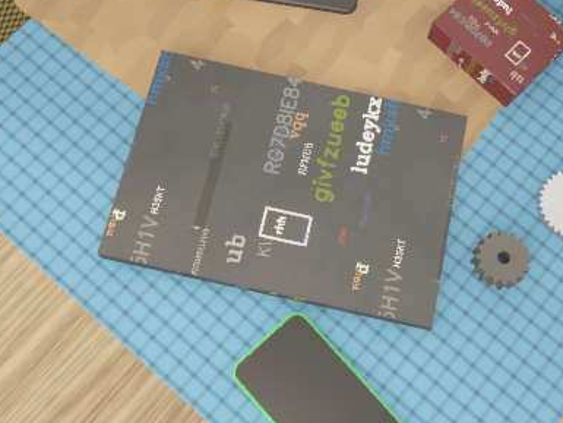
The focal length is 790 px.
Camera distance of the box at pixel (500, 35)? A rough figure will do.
621 mm.
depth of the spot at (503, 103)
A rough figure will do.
629 mm.
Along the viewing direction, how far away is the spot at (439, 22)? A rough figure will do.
624 mm.
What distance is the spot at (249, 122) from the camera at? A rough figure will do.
616 mm.
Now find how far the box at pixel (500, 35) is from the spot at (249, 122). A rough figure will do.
213 mm.
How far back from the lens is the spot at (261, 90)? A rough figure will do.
624 mm.
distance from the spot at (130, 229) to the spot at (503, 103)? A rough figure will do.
310 mm.
